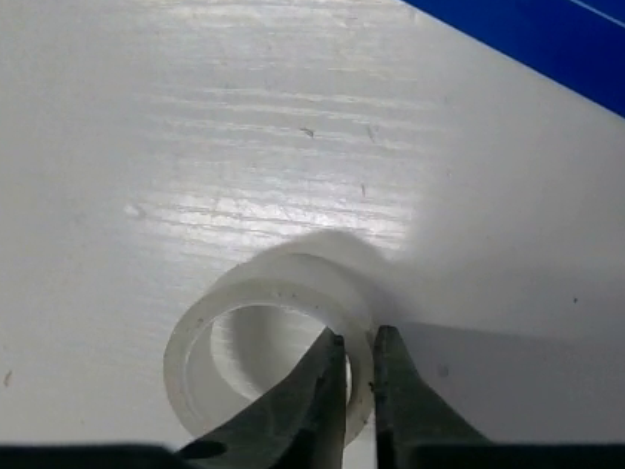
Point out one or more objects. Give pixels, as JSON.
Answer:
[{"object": "small white tape ring", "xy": [238, 331]}]

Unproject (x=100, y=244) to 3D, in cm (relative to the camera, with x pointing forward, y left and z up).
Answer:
(17.4, 6.0, -0.3)

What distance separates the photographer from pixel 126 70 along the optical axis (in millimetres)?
156

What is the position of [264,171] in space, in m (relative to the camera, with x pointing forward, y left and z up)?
(0.149, 0.011, 0.016)

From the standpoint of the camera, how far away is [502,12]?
0.380ft

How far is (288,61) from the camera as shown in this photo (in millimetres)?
140

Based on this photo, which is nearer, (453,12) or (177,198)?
(453,12)

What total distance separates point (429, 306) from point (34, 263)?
12.0 cm

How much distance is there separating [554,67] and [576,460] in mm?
104

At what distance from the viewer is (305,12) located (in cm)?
13.5

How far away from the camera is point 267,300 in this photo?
0.440 ft

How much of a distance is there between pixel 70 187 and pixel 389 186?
9.2 cm

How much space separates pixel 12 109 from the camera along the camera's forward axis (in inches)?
6.81

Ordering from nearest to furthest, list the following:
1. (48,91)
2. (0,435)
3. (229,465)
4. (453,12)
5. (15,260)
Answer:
(229,465) < (453,12) < (48,91) < (15,260) < (0,435)

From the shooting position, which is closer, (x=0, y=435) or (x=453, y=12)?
(x=453, y=12)

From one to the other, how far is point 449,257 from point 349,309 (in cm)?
2.7

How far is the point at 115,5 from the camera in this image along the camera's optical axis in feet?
0.502

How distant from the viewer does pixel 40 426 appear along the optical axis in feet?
0.668
